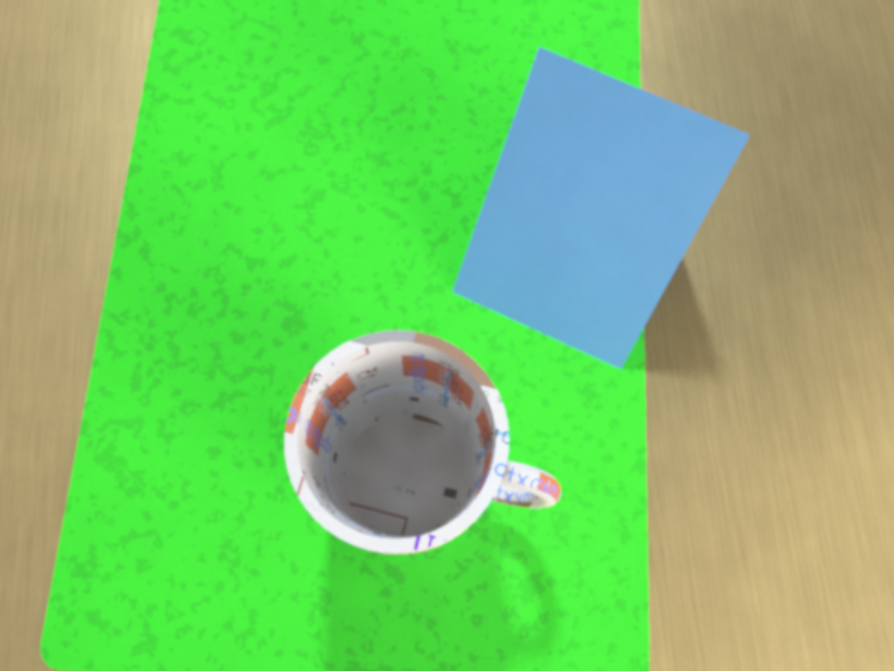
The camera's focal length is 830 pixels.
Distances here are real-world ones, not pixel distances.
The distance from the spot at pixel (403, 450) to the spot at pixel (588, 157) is 16.9cm.
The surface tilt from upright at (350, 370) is 1 deg.
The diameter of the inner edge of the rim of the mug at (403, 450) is 7.6cm.
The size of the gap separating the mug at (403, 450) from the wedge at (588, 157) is 6.3cm.
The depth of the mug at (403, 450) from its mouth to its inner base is 10.4cm.
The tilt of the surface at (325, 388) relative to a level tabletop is 89 deg.
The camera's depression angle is 73 deg.
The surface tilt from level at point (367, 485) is 0 deg.
